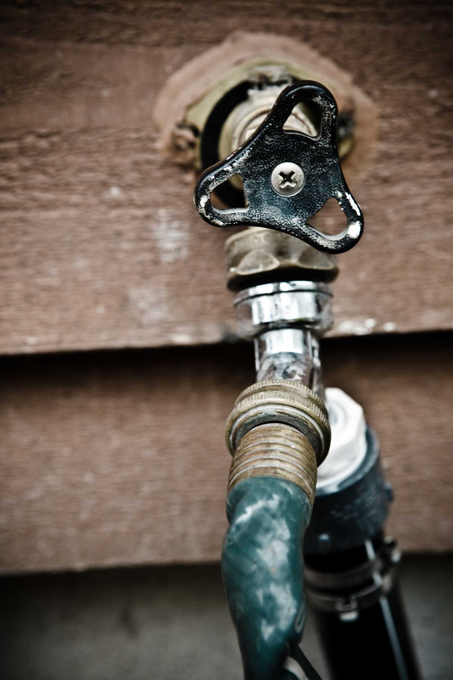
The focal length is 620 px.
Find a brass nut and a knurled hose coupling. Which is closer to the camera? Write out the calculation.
Brass nut: at (274, 259), depth ≈ 21.4 cm
Knurled hose coupling: at (278, 434), depth ≈ 16.8 cm
Comparison: 16.8 < 21.4
Closer: knurled hose coupling
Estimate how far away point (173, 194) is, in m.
0.264
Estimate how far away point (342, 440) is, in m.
0.237
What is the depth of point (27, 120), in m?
0.257
